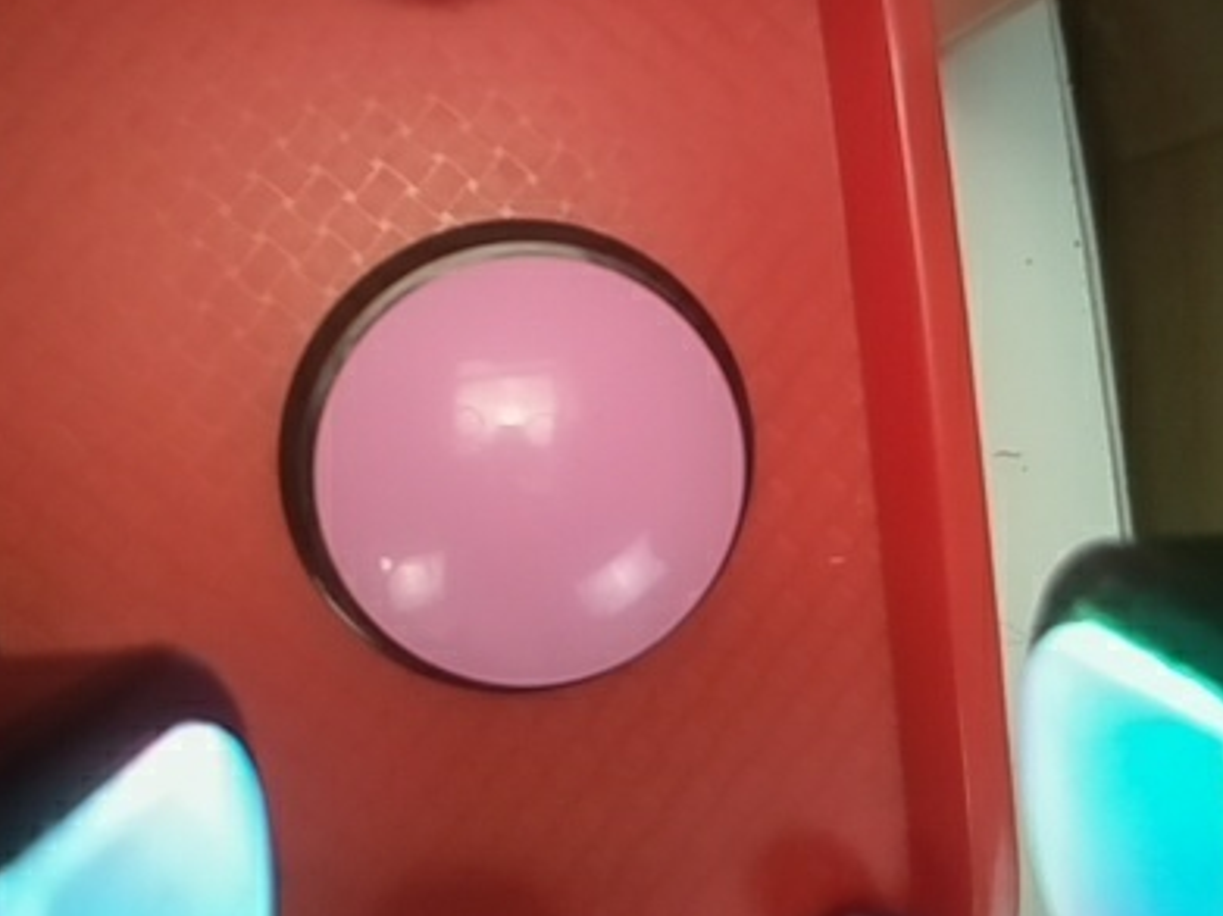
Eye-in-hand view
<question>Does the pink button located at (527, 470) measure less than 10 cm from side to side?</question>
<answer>Yes.</answer>
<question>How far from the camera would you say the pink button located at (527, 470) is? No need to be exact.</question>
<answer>17 cm.</answer>
